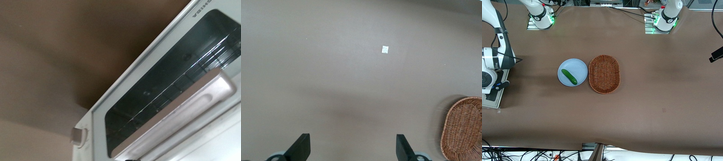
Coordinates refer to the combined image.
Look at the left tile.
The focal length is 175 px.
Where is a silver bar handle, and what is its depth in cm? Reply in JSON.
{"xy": [180, 113], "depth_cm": 15.0}
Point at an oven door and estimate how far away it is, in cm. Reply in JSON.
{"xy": [113, 100], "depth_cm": 29.7}
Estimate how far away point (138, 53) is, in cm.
31.1
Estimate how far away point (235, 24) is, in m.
0.178
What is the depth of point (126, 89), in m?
0.282
